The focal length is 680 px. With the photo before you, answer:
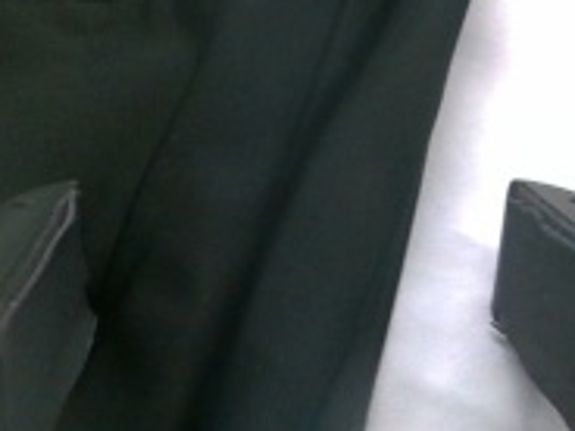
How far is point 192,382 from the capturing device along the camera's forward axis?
0.301ft

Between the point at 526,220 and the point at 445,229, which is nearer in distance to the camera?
the point at 526,220

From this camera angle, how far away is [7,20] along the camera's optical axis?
0.160 m

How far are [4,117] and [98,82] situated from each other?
0.075 feet

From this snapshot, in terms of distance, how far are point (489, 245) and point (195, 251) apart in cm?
6.6

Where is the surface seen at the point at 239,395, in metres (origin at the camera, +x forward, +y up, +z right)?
(0.091, -0.024, -0.007)

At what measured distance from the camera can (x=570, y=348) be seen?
8.7cm

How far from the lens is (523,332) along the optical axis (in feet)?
0.320

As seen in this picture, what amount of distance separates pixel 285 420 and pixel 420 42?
62mm

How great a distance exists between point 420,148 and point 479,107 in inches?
1.91

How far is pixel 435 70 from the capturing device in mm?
108

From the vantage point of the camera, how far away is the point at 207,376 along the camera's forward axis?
0.093 meters

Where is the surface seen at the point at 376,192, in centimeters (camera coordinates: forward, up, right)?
(9.7, 0.3, 1.2)

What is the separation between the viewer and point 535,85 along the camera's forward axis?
0.481 ft

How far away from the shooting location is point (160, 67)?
144 mm

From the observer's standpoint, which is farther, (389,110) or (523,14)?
(523,14)

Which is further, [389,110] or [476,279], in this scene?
[476,279]

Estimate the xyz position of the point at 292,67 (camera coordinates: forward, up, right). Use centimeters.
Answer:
(10.5, 2.3, 0.1)

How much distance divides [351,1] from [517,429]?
80 mm

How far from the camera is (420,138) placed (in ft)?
0.339
